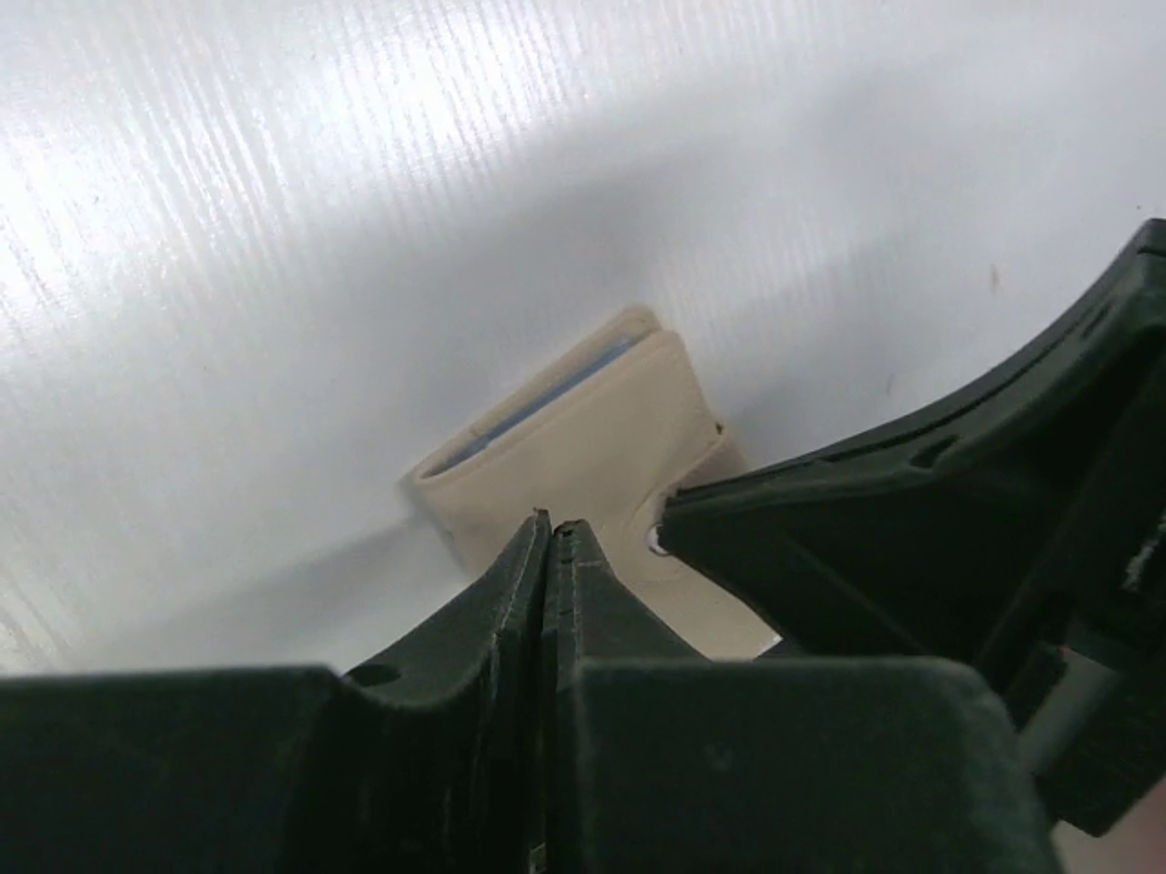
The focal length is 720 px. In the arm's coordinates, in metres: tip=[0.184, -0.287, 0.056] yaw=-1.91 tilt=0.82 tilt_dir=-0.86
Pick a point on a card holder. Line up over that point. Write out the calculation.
Card holder: pixel (613, 428)
Going straight down, the gripper lands at: (501, 500)
Error right in the picture ≈ 0.030 m
Error up in the picture ≈ 0.016 m
Picture right, in the arm's axes = (cos(yaw), sin(yaw)) = (cos(-1.91), sin(-1.91)) = (-0.333, -0.943)
Picture up, in the arm's axes = (-sin(yaw), cos(yaw)) = (0.943, -0.333)
Move = error right * picture right + error up * picture up = 0.030 * (-0.333, -0.943) + 0.016 * (0.943, -0.333) = (0.005, -0.034) m
New position = tip + move = (0.184, -0.287) + (0.005, -0.034) = (0.189, -0.321) m
Length of the move = sqrt(0.005^2 + (-0.034)^2) = 0.034 m
Lined up to begin with (within 0.02 m)? 0.034 >= 0.02, so no
